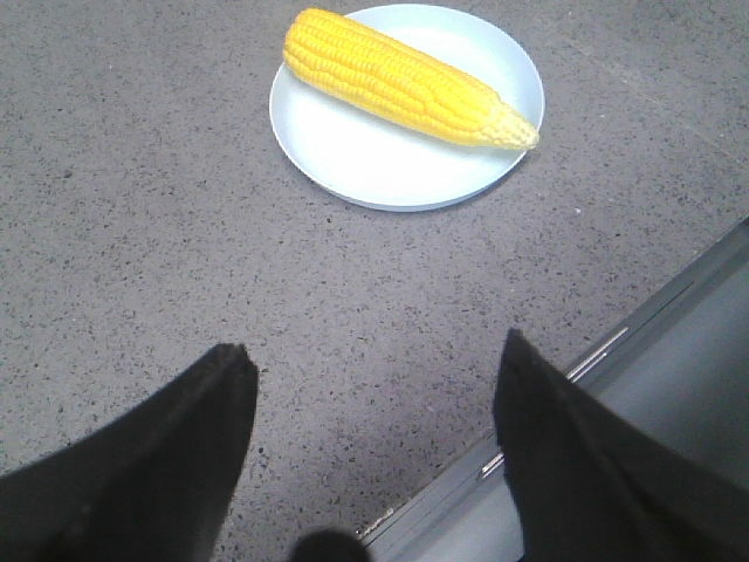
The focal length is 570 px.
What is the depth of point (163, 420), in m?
0.084
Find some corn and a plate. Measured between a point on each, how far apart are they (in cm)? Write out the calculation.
Corn: at (334, 53), depth ~ 37.1 cm
Plate: at (372, 163), depth ~ 37.9 cm
Difference in the image plane ~ 7.4 cm
Depth difference = 37.9 - 37.1 = 0.8 cm
Total distance = sqrt(difference in the image plane**2 + depth difference**2) = sqrt(7.4**2 + 0.8**2) = 7.4 cm
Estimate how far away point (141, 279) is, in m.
0.346
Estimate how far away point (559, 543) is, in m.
0.088
